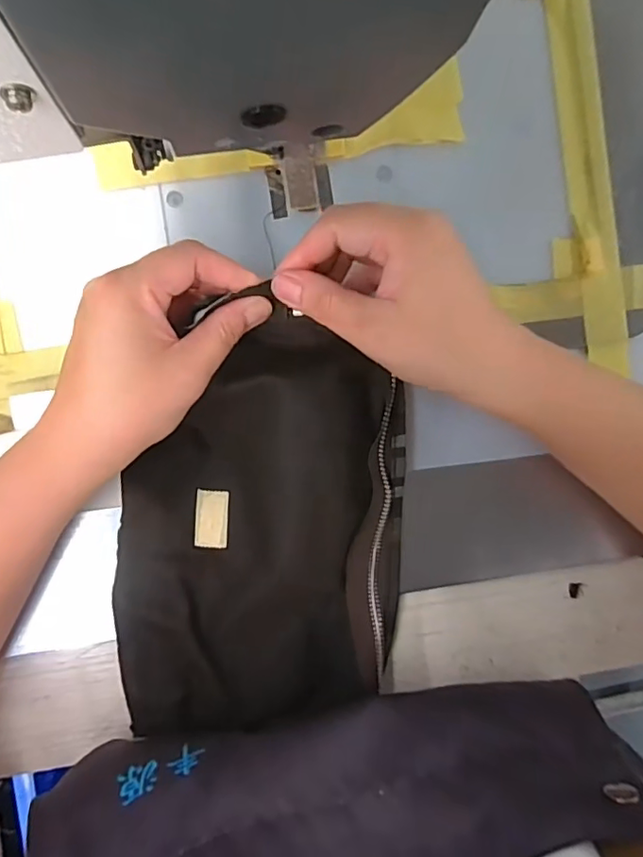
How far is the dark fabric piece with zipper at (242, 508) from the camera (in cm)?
28.7
